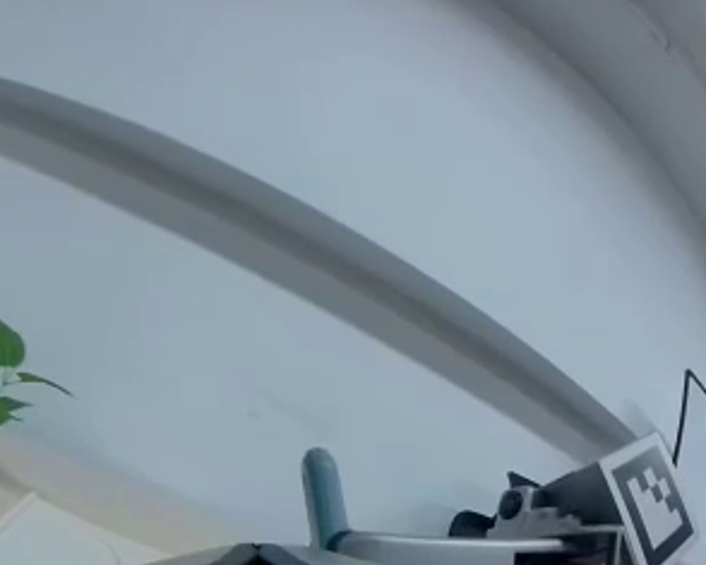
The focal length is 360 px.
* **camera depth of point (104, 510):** 40.2cm.
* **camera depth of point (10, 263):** 67.7cm.
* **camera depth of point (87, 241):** 77.4cm.
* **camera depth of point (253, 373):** 84.5cm.
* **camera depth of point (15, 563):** 13.3cm.
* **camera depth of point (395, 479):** 91.3cm.
